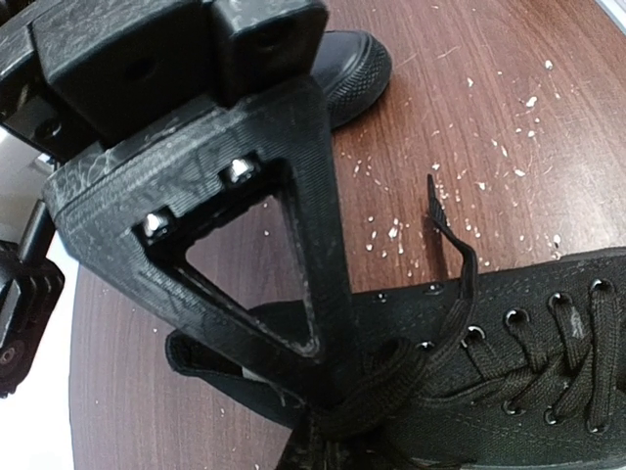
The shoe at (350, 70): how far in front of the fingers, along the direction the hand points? about 14.0 cm
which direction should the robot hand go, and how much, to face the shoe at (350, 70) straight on right 1.5 cm, then up 10.8 cm
